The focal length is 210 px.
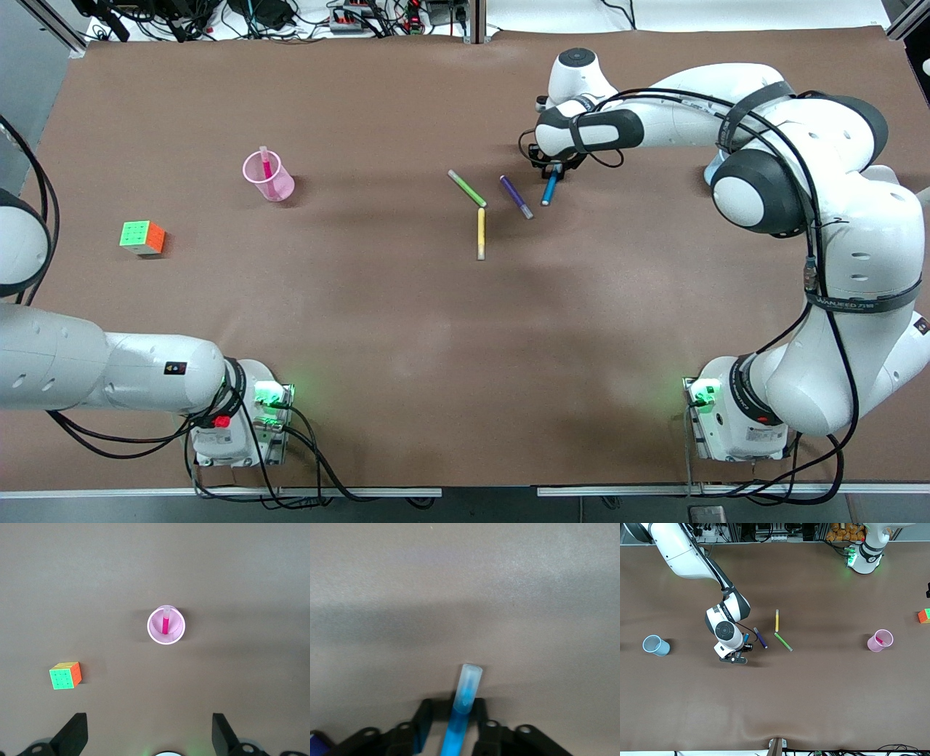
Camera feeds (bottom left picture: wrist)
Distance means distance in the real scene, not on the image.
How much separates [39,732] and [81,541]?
0.617 m

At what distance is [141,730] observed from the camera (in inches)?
27.30

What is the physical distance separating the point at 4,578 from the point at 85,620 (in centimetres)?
24.4

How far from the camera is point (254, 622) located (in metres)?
0.587

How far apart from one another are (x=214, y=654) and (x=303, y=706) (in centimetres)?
33.6

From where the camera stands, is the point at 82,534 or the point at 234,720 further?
the point at 234,720

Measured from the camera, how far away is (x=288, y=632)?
58.8 centimetres

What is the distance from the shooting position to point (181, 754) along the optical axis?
0.707 m

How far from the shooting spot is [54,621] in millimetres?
622

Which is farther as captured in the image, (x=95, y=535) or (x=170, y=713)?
(x=170, y=713)

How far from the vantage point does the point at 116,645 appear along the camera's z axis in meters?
0.629

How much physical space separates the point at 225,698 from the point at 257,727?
15.4 cm

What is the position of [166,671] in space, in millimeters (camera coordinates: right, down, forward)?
(35, 95, 638)

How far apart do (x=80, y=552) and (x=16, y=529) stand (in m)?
0.169

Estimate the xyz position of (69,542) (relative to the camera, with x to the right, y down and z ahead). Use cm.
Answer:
(-22.3, -25.1, 56.8)

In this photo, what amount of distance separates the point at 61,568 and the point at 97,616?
15.5 cm

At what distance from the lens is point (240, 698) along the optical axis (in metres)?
0.646

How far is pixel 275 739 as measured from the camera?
67.3cm

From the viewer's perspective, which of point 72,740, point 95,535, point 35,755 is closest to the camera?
point 35,755

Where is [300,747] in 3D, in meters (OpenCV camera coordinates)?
(0.486, 0.358, 0.675)

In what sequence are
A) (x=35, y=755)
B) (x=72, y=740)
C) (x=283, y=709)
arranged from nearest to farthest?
(x=35, y=755) → (x=72, y=740) → (x=283, y=709)

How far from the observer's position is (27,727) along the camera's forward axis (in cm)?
71.5

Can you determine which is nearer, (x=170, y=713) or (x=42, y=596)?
(x=42, y=596)
